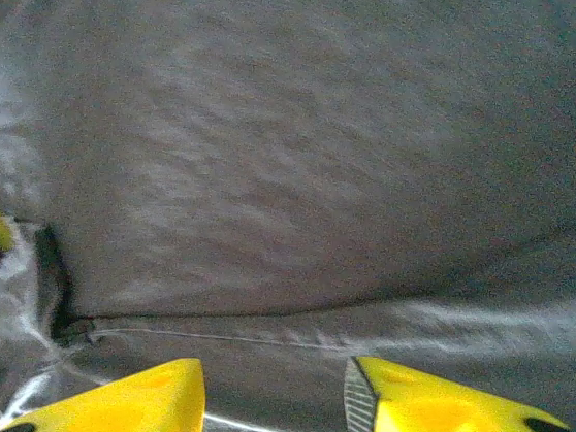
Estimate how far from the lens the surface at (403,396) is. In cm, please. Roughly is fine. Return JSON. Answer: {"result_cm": 7}
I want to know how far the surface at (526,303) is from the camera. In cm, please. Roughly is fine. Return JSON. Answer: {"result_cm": 15}
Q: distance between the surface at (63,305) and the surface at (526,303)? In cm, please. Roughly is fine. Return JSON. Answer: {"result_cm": 36}
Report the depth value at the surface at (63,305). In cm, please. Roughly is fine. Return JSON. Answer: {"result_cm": 36}
